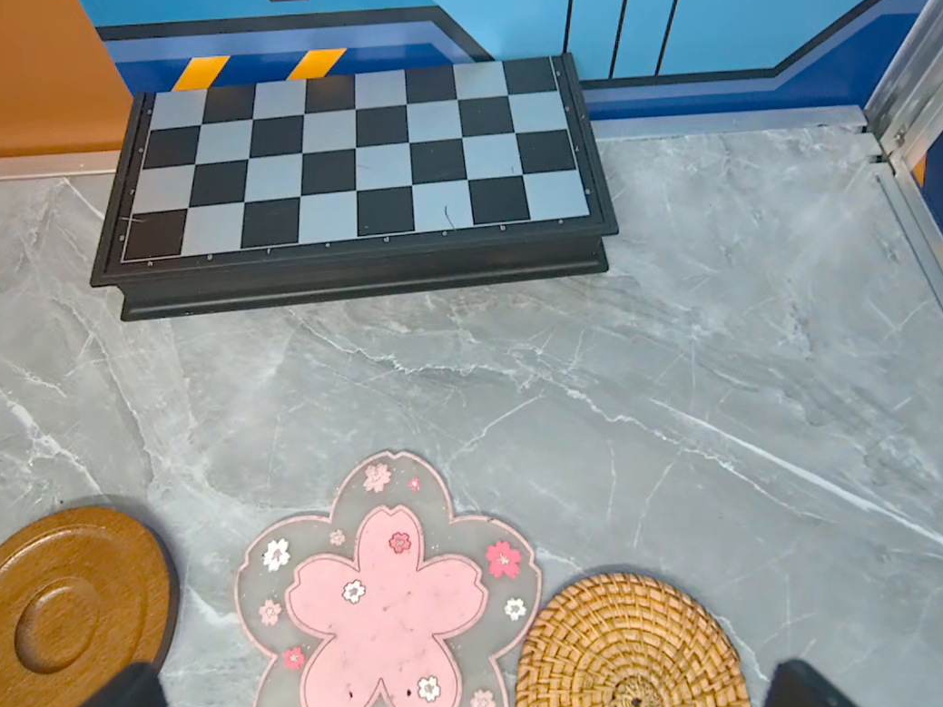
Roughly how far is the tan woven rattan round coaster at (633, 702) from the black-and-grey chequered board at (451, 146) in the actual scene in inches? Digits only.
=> 12
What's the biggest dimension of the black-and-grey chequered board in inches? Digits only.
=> 11
